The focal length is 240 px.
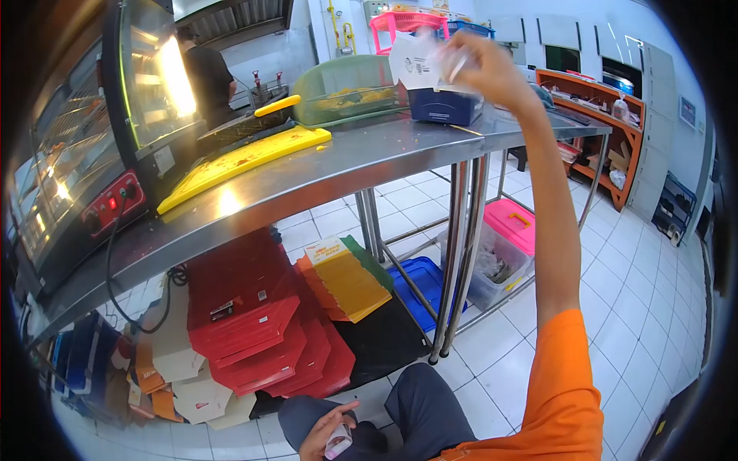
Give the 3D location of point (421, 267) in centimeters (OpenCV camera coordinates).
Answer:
(28.9, 17.1, 125.7)

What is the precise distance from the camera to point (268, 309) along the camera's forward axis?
429 mm

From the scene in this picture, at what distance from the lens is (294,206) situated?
0.255 metres

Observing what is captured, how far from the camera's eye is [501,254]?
103.5cm

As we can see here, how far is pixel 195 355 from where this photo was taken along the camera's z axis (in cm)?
45.6

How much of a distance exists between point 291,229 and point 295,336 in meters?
1.338

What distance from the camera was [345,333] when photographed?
33.61 inches

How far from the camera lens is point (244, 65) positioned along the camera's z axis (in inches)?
68.51

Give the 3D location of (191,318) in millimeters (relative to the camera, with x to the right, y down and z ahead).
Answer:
(-412, 192, 412)

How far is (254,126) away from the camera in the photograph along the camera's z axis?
1.591 feet

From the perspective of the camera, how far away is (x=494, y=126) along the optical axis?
35.7 centimetres

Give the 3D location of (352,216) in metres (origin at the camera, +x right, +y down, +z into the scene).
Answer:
(-0.120, -0.156, 1.827)

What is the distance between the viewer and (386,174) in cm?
27.2

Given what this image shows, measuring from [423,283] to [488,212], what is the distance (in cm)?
51.9

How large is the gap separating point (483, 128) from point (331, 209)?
1.581m
